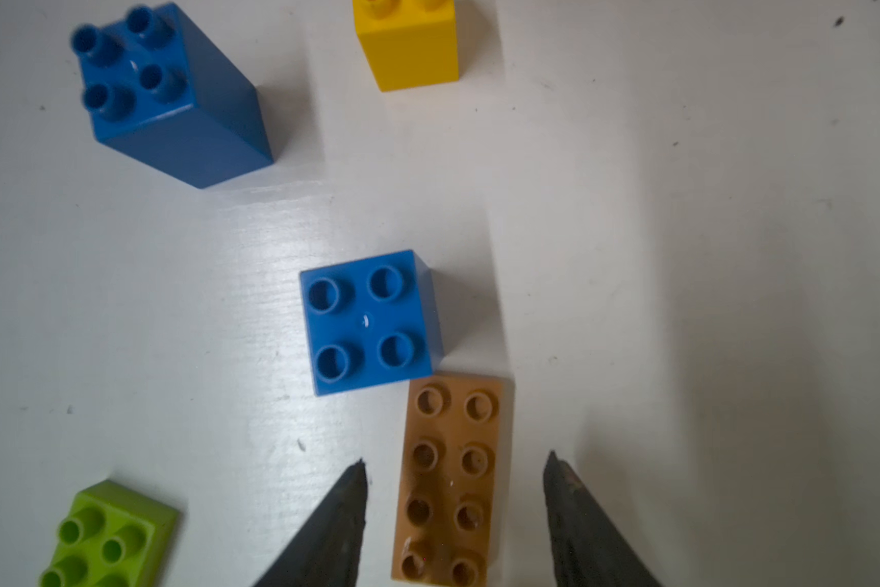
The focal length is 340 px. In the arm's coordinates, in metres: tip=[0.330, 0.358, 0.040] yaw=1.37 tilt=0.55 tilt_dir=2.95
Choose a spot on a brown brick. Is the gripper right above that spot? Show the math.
Brown brick: at (448, 520)
Going straight down, the gripper lands at: (447, 464)
Gap right in the image ≈ 0.000 m
Gap up in the image ≈ -0.016 m
Image right, in the arm's axes = (cos(yaw), sin(yaw)) = (cos(1.37), sin(1.37)) = (0.199, 0.980)
Image up, in the arm's axes = (-sin(yaw), cos(yaw)) = (-0.980, 0.199)
Move = gap right * image right + gap up * image up = 0.000 * (0.199, 0.980) + (-0.016) * (-0.980, 0.199) = (0.016, -0.003) m
Target = tip + move = (0.330, 0.358) + (0.016, -0.003) = (0.346, 0.355) m
Length of the move = sqrt(0.016^2 + (-0.003)^2) = 0.016 m
Lined up (within 0.02 m)? 0.016 < 0.02, so yes
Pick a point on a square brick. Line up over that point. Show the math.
Square brick: at (369, 322)
Going straight down, the gripper lands at: (447, 464)
Gap right in the image ≈ -0.022 m
Gap up in the image ≈ 0.042 m
Image right, in the arm's axes = (cos(yaw), sin(yaw)) = (cos(1.37), sin(1.37)) = (0.199, 0.980)
Image up, in the arm's axes = (-sin(yaw), cos(yaw)) = (-0.980, 0.199)
Move = gap right * image right + gap up * image up = -0.022 * (0.199, 0.980) + 0.042 * (-0.980, 0.199) = (-0.046, -0.013) m
Target = tip + move = (0.330, 0.358) + (-0.046, -0.013) = (0.284, 0.345) m
Length of the move = sqrt((-0.046)^2 + (-0.013)^2) = 0.048 m
Lined up before the move (within 0.02 m)? 0.048 >= 0.02, so no
